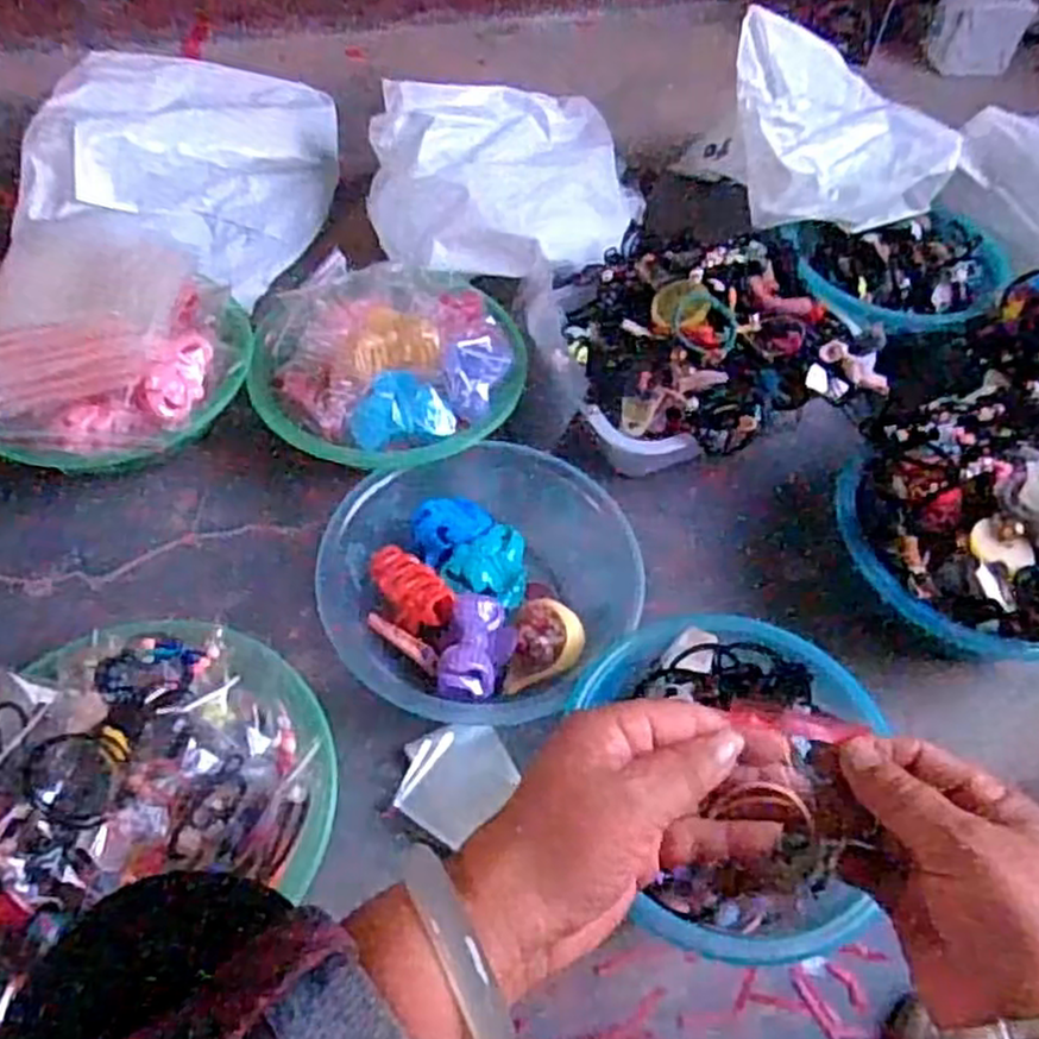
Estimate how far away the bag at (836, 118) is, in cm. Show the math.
Endpoints: (741, 134), (962, 136)
True size ≈ 22.9 cm
Apparent size = √((962 − 741)² + (136 − 134)²) = 221 px
Focal length ≈ 880 px
Depth = focal length × true size / apparent size = 880 × 22.9 / 221 = 91.2 cm
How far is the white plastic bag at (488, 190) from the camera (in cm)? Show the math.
Endpoints: (367, 198), (642, 200)
True size ≈ 28.2 cm
Apparent size = √((642 − 367)² + (200 − 198)²) = 275 px
Depth = focal length × true size / apparent size = 880 × 28.2 / 275 = 90.2 cm
